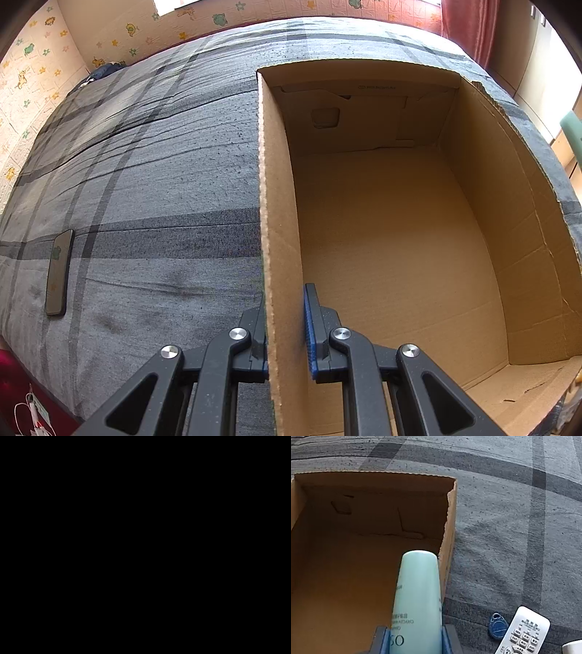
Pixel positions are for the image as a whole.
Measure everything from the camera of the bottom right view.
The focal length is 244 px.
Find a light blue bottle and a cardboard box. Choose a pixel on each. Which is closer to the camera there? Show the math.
Light blue bottle: at (417, 636), depth ≈ 10.8 cm
Cardboard box: at (361, 542), depth ≈ 35.4 cm
Depths: 10.8 < 35.4
Closer: light blue bottle
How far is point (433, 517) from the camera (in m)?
0.304
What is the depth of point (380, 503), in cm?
30.0
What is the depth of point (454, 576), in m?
0.319
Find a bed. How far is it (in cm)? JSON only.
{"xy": [558, 487], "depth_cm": 38.2}
